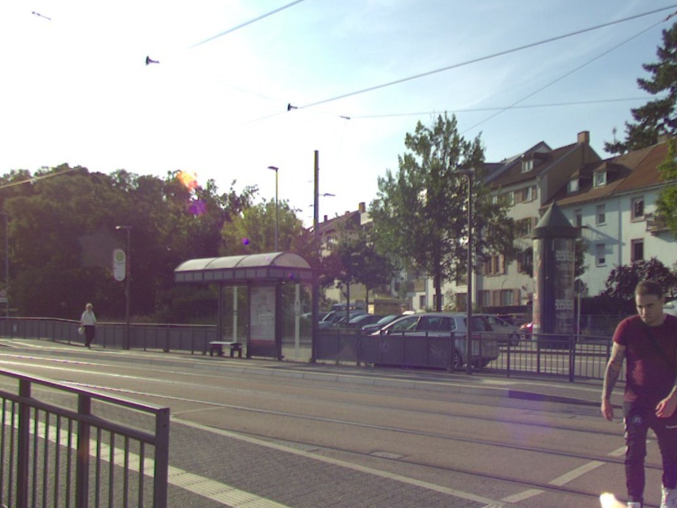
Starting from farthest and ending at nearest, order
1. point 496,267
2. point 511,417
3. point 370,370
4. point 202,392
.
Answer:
point 496,267, point 370,370, point 202,392, point 511,417

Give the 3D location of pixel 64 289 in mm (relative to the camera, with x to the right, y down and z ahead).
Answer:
(-20415, 2603, 48651)

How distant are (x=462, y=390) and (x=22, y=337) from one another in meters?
25.1

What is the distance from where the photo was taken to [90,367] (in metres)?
18.2

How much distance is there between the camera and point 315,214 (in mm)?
40330

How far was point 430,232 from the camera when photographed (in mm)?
50262

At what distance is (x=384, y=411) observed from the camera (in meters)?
9.83

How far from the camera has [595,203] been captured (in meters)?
50.1

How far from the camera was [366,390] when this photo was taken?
12.6 metres

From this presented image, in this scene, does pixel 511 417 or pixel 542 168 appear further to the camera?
pixel 542 168

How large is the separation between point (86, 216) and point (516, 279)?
117 feet

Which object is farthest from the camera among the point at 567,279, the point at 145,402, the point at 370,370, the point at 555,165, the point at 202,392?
the point at 555,165

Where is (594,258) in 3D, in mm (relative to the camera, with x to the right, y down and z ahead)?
(19455, 384, 49850)

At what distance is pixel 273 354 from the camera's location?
1917 cm

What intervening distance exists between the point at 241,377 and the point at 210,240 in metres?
34.9

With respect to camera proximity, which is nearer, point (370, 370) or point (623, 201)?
point (370, 370)

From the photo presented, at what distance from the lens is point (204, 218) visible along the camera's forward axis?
58.7 m

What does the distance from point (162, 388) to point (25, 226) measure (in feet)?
120

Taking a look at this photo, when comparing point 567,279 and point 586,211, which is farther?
point 586,211

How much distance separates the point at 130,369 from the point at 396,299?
208 ft

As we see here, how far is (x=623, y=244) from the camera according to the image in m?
47.7

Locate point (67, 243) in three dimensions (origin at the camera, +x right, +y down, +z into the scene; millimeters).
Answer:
(-18439, -655, 44703)

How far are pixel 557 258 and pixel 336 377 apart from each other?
13087 millimetres
